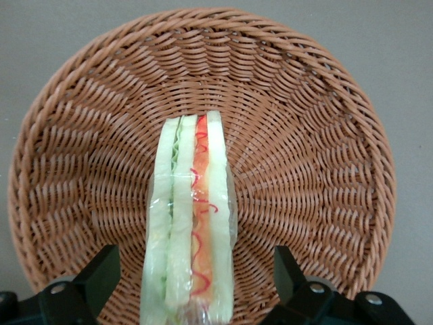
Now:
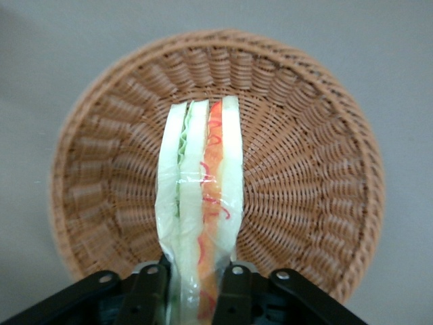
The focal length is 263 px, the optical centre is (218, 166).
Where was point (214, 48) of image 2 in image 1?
[213, 30]
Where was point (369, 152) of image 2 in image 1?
[382, 158]
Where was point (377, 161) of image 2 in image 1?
[389, 169]
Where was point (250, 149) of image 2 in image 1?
[248, 149]
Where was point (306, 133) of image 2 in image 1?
[309, 134]
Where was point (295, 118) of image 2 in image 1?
[298, 116]
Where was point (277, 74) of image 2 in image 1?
[282, 65]
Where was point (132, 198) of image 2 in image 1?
[111, 198]
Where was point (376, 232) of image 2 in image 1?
[384, 248]
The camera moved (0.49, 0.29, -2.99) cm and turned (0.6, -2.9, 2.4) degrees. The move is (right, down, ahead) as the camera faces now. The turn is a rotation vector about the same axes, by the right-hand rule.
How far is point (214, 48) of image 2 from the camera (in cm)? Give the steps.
Same point in image 1: (213, 30)
Lens distortion: small
With the camera's turn undone = (213, 30) rotated by (-0.6, 2.9, -2.4) degrees = (221, 34)
Disparity in y = 34 − 48 = -14 px
Pixels from centre = 34 − 166 = -132 px
Depth = (focal length × move down − pixels from centre × move ahead) ÷ disparity = (263 × 0.29 − (-132) × (-2.99)) ÷ (-14) = (76.27 − 394.68) ÷ (-14) = -318.41 ÷ (-14) = 22.7 cm
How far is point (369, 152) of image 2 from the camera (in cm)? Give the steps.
Same point in image 1: (382, 158)
Lens distortion: small
With the camera's turn undone = (382, 158) rotated by (-0.6, 2.9, -2.4) degrees = (401, 153)
Disparity in x = 401 − 369 = 32 px
Pixels from centre = 401 − 218 = 183 px
Depth = (focal length × move right − pixels from centre × move ahead) ÷ disparity = (263 × 0.49 − 183 × (-2.99)) ÷ 32 = (128.87 − (-547.17)) ÷ 32 = 676.04 ÷ 32 = 21.1 cm
